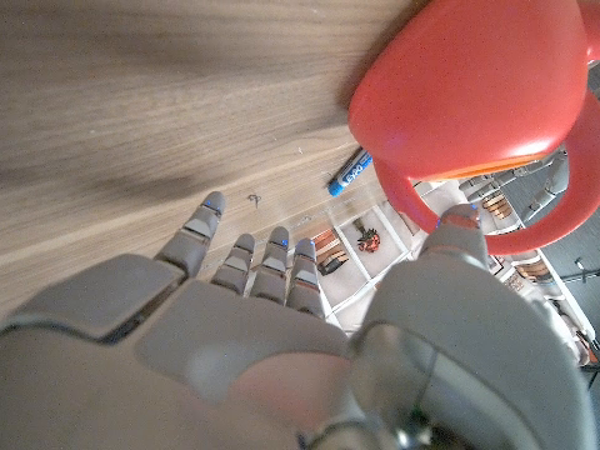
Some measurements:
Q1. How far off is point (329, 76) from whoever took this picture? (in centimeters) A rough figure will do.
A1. About 17 centimeters

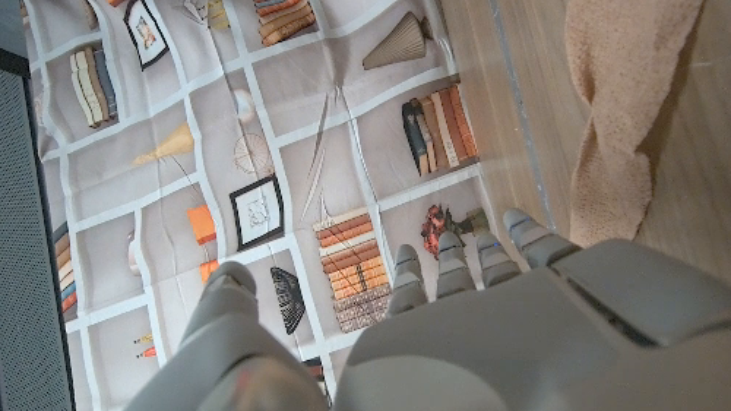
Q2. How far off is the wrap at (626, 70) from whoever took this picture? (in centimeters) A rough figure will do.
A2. About 12 centimeters

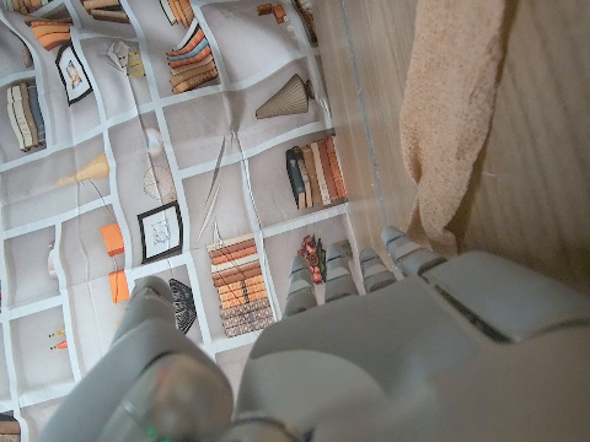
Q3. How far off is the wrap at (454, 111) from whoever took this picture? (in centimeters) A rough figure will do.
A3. About 12 centimeters

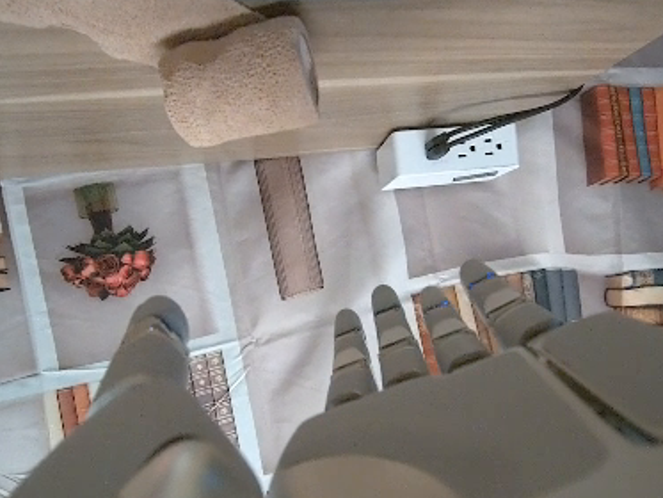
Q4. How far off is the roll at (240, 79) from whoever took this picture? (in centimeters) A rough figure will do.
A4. About 20 centimeters

